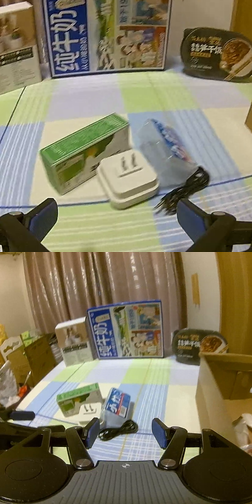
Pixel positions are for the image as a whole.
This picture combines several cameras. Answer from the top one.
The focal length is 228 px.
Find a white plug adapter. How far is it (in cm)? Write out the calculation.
Pixel: (128, 181)
Endpoints: (102, 189), (152, 168)
Span in pixels = sqrt((152 - 102)**2 + (189 - 168)**2) = 54 px
Physical span ~ 6.4 cm
Distance from the camera = focal length * physical span / span in pixels = 228 * 6.4 / 54 = 27.0 cm
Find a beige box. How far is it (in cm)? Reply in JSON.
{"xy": [6, 47], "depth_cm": 39.6}
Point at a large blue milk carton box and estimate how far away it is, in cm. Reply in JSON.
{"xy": [107, 29], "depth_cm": 44.4}
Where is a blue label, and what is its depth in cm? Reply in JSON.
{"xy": [164, 148], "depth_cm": 26.2}
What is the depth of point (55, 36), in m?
0.43
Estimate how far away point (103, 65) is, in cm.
50.3
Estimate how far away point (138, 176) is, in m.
0.26
